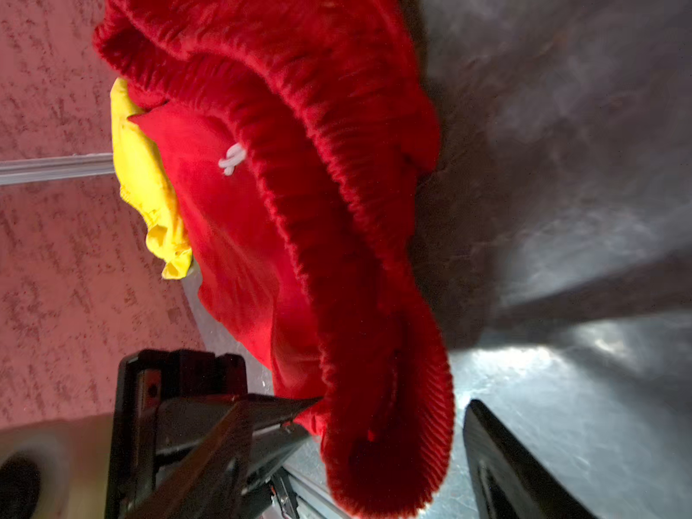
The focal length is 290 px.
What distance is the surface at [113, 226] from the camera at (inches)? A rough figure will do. 30 inches or so.
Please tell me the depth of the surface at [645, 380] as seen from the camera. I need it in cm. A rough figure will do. Estimated at 8 centimeters.
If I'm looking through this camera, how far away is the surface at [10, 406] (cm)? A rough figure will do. 60 centimeters.
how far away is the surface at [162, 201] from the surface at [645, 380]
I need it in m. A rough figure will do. About 0.58 meters apart.
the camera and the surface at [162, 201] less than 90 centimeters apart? yes
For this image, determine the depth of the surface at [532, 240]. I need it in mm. Looks like 93 millimeters.
